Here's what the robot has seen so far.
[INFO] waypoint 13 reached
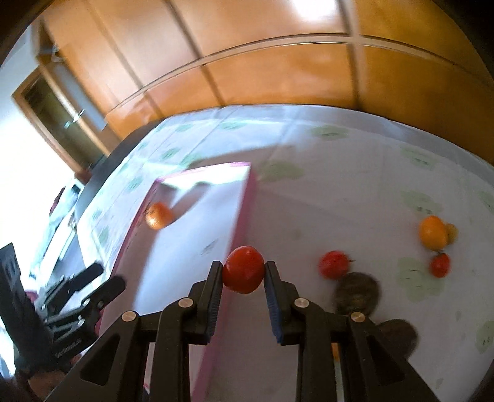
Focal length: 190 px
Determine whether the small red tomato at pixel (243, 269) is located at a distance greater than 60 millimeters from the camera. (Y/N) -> Y
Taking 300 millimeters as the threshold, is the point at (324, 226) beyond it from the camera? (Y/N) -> N
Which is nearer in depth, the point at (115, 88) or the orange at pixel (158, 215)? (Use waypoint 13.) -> orange at pixel (158, 215)
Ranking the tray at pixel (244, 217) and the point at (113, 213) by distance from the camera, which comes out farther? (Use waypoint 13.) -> point at (113, 213)
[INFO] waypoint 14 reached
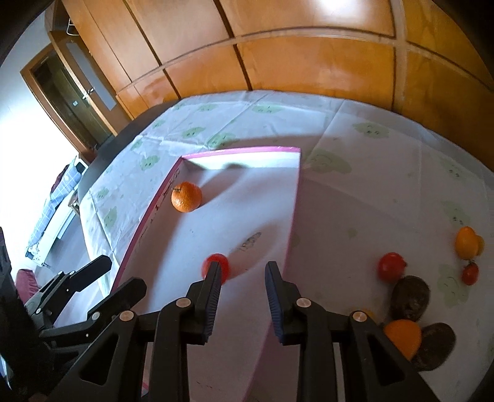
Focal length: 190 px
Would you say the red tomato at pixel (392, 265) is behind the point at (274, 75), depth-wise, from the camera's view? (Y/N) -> N
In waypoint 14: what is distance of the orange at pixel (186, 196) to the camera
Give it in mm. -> 217
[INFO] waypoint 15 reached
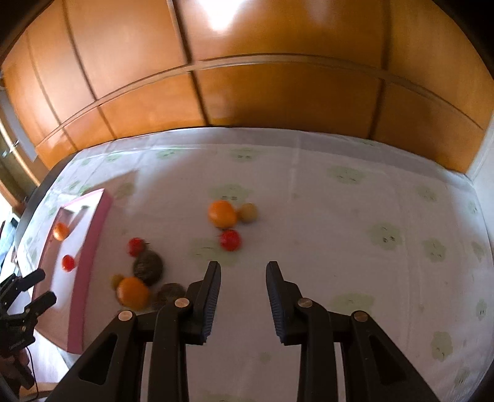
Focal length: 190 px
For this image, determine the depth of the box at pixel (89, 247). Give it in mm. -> 229
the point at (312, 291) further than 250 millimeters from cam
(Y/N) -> N
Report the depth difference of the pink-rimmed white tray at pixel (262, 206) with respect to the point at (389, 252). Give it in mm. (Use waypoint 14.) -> 67
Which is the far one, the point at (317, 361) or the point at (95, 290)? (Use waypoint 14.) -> point at (95, 290)
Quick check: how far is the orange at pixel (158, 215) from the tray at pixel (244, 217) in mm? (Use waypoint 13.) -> 126
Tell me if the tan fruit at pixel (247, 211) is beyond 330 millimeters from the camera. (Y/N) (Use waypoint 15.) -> N
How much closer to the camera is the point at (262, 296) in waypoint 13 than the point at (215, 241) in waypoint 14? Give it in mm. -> 31
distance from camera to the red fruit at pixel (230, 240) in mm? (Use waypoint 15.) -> 215
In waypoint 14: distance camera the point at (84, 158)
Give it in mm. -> 1548
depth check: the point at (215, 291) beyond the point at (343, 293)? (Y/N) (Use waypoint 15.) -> N
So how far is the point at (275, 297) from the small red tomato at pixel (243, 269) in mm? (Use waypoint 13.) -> 29
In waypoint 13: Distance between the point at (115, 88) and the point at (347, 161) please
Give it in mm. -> 1049
